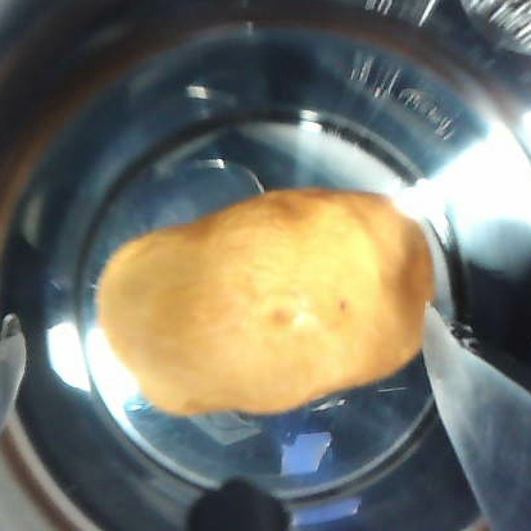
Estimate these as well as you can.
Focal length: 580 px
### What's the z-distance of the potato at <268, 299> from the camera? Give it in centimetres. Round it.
Its depth is about 14 centimetres.

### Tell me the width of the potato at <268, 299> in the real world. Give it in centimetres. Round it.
6 centimetres, roughly.

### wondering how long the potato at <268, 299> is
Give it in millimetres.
Roughly 91 millimetres.

